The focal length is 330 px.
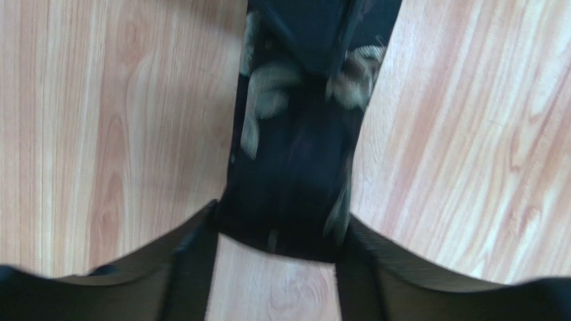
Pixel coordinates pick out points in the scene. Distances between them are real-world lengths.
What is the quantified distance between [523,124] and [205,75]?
150 millimetres

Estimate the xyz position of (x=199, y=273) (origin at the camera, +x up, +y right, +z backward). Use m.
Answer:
(-0.037, -0.028, -0.108)

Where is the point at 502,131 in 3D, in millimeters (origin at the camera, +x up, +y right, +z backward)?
(14, 103, -159)

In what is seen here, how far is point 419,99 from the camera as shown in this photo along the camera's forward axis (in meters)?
0.154

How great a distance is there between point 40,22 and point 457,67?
0.185 metres

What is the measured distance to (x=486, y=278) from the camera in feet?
0.577

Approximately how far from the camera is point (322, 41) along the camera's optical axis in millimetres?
99

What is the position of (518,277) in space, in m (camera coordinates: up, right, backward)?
(-0.062, 0.124, -0.176)

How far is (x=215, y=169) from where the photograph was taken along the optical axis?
0.517 feet

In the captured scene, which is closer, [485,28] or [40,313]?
[40,313]

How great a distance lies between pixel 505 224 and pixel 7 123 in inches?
9.71

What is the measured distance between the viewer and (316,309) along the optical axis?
17.7 centimetres

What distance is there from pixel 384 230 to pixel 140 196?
0.122 m

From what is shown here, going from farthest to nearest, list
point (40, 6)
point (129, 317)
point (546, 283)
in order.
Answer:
point (40, 6), point (129, 317), point (546, 283)

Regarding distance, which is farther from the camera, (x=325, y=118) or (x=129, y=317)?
(x=325, y=118)

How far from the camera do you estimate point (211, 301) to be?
0.568ft

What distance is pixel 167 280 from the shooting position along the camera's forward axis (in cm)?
7.6

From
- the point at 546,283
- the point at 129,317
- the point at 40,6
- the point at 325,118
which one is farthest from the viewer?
the point at 40,6

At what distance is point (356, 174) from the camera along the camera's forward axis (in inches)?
6.33

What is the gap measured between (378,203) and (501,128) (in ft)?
0.220

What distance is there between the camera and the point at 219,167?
0.158 m

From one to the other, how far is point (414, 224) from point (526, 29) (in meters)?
0.101

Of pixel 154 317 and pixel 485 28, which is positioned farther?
pixel 485 28
